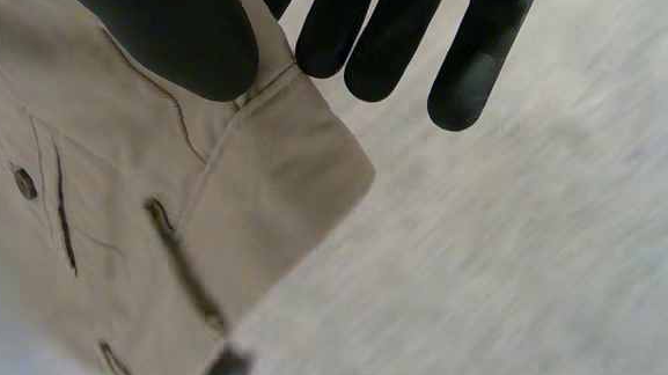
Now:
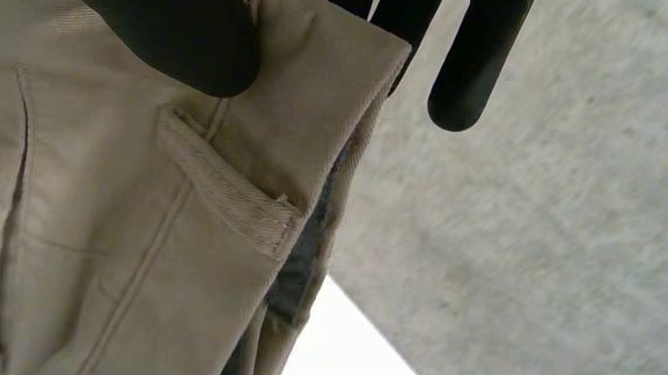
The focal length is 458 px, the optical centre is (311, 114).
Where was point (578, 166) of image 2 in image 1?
[516, 296]
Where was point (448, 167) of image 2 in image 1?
[378, 291]
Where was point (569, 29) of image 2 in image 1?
[504, 148]
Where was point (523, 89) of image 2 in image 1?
[460, 207]
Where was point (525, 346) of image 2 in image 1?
out of view
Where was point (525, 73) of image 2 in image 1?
[461, 190]
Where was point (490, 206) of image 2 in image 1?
[423, 341]
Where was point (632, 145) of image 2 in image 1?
[569, 275]
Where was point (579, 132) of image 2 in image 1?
[517, 258]
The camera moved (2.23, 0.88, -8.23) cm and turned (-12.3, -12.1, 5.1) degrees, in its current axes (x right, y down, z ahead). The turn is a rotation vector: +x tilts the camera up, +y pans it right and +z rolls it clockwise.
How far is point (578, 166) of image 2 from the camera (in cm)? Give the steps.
Match in image 1: (516, 296)
Lens distortion: small
Corrected for the turn = (516, 296) rotated by (12.3, 12.1, -5.1) degrees = (642, 181)
Disparity in x = 642 - 578 = 64 px
Pixels from centre = 642 - 311 = 331 px
Depth = (focal length * move right - pixels from centre * move ahead) / disparity = (458 * 2.23 - 331 * (-8.23)) / 64 = (1021.34 - (-2724.13)) / 64 = 3745.47 / 64 = 58.5 cm
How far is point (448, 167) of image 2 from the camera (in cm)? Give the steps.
Match in image 1: (378, 291)
Lens distortion: small
Corrected for the turn = (378, 291) rotated by (12.3, 12.1, -5.1) degrees = (486, 181)
Disparity in x = 486 - 448 = 38 px
Pixels from centre = 486 - 311 = 175 px
Depth = (focal length * move right - pixels from centre * move ahead) / disparity = (458 * 2.23 - 175 * (-8.23)) / 38 = (1021.34 - (-1440.25)) / 38 = 2461.59 / 38 = 64.8 cm
